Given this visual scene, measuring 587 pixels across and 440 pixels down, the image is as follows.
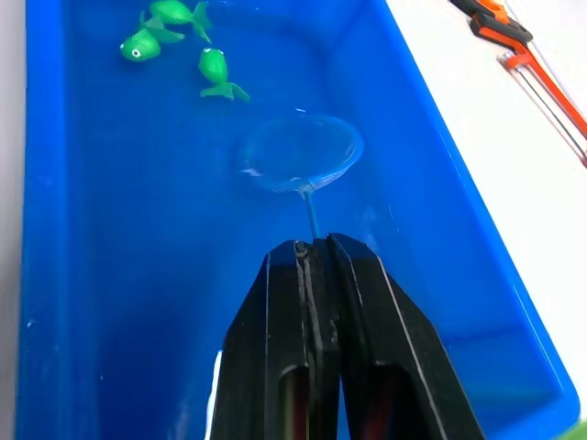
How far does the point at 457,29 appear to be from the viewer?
45.5cm

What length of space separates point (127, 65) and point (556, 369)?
9.53 inches

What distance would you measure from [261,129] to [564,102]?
49.5 centimetres

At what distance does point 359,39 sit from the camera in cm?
22.7

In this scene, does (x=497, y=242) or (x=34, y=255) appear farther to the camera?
(x=497, y=242)

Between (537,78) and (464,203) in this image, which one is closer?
(464,203)

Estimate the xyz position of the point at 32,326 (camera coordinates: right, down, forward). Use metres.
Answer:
(-0.057, 0.024, 0.077)

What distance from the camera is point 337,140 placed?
7.38 inches

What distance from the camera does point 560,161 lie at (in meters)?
0.419

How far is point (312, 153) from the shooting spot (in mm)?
187

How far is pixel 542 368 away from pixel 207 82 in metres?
0.212

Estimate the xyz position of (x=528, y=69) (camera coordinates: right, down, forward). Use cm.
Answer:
(32.5, -20.5, 48.9)

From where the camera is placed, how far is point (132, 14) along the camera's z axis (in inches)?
7.63

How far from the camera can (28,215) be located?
0.294 ft

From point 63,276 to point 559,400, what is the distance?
18.0 cm

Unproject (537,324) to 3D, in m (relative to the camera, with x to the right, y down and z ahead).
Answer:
(0.108, 0.047, 0.156)

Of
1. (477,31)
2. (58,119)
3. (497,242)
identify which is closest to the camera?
(58,119)

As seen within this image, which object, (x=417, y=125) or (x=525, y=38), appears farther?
(x=525, y=38)

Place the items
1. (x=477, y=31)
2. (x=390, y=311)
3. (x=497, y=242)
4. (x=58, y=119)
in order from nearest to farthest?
1. (x=390, y=311)
2. (x=58, y=119)
3. (x=497, y=242)
4. (x=477, y=31)

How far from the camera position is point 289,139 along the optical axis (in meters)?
0.193

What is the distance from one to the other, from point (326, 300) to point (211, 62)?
16.5cm

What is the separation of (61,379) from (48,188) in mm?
46

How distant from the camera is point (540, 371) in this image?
0.149 meters
